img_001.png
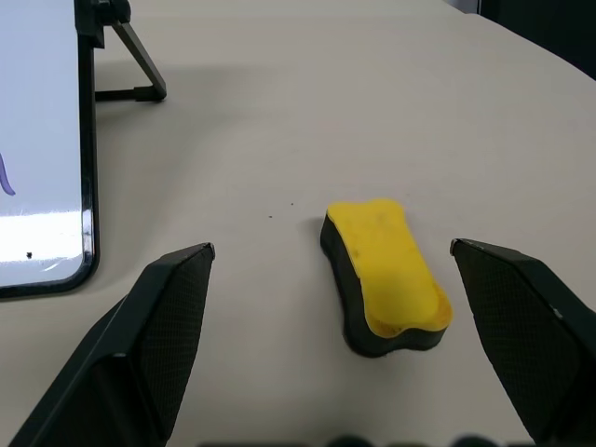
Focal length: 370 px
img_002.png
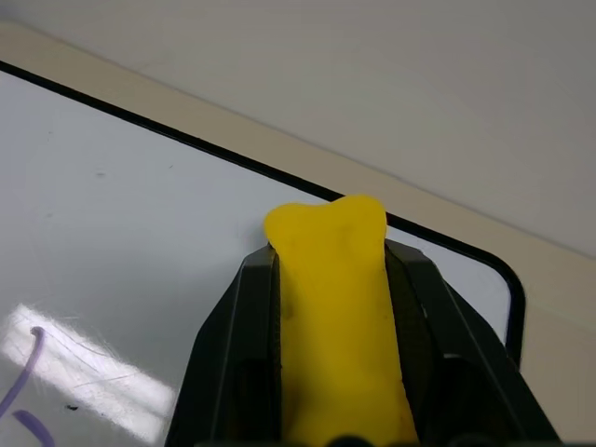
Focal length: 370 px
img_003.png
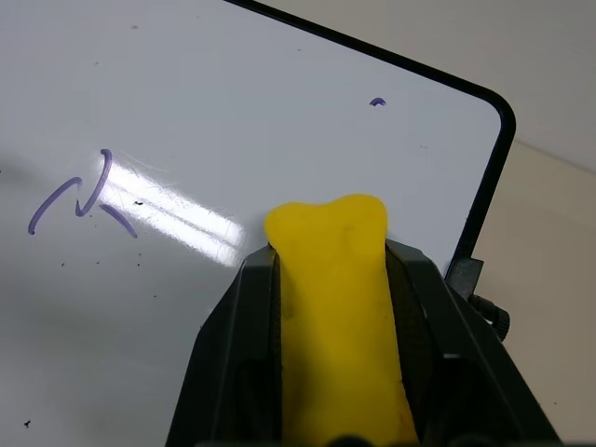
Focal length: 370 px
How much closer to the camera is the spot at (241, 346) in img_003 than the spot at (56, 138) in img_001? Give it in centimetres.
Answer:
9.5
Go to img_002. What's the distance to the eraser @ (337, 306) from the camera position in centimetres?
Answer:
8.7
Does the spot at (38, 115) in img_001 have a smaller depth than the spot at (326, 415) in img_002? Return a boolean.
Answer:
false
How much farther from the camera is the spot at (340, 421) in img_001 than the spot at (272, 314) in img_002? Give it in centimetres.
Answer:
5.7
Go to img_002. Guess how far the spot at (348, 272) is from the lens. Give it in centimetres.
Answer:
9.1
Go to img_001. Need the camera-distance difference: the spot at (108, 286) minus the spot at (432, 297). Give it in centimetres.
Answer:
2.1
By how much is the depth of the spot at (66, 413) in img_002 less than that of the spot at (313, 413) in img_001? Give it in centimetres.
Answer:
3.7
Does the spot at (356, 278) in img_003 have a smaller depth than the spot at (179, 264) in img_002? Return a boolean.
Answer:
true
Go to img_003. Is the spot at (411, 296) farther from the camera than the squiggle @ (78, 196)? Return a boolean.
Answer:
false
